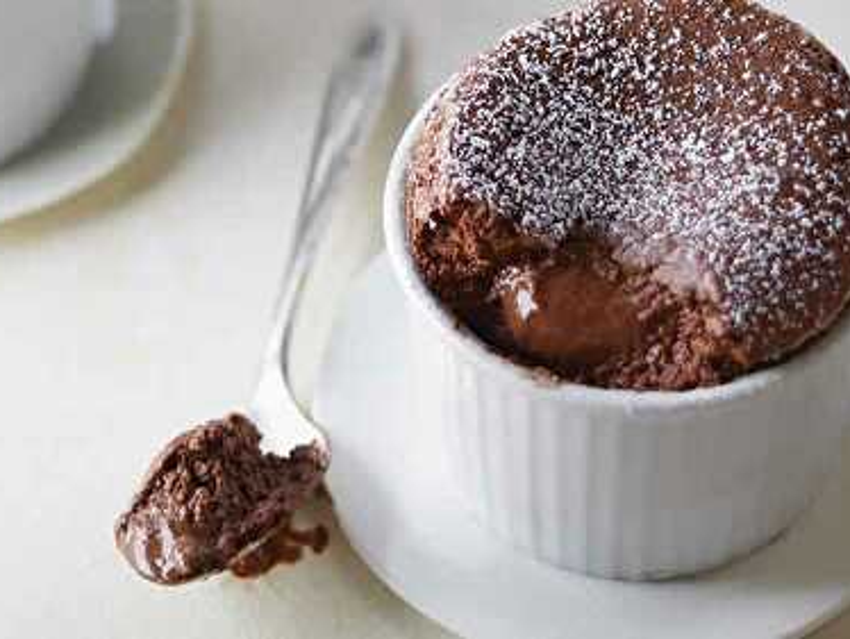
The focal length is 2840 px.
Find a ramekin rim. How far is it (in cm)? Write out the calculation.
Pixel: (598, 392)
Endpoints: (394, 269), (835, 346)
Size in the image = sqrt((835 - 394)**2 + (346 - 269)**2) = 448 px
Real size ~ 7.8 cm
Depth = focal length * real size / size in the image = 2840 * 7.8 / 448 = 49.4 cm
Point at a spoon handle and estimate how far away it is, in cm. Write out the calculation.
Pixel: (330, 164)
Endpoints: (267, 374), (380, 23)
Size in the image = sqrt((380 - 267)**2 + (374 - 23)**2) = 369 px
Real size ~ 7.9 cm
Depth = focal length * real size / size in the image = 2840 * 7.9 / 369 = 60.8 cm
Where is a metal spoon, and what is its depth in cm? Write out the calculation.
Pixel: (226, 458)
Endpoints: (185, 581), (385, 21)
Size in the image = sqrt((385 - 185)**2 + (581 - 21)**2) = 595 px
Real size ~ 11.1 cm
Depth = focal length * real size / size in the image = 2840 * 11.1 / 595 = 53.0 cm
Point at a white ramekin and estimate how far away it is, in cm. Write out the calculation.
Pixel: (626, 440)
Endpoints: (417, 394), (826, 476)
Size in the image = sqrt((826 - 417)**2 + (476 - 394)**2) = 417 px
Real size ~ 7.4 cm
Depth = focal length * real size / size in the image = 2840 * 7.4 / 417 = 50.4 cm
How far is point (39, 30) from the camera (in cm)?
59.7
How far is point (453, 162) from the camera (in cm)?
50.2
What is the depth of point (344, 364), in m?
0.560
